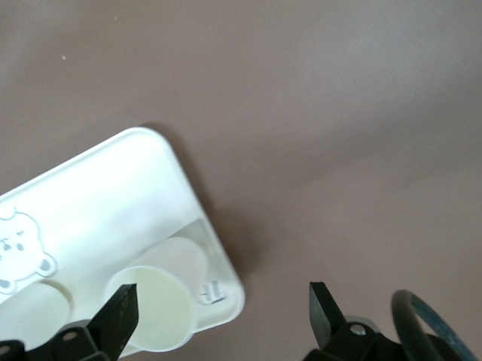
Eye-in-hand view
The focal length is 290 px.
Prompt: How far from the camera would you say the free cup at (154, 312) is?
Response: About 21.7 cm

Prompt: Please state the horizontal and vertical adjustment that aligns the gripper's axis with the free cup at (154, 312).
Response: Left: 5.5 cm, down: 4.4 cm

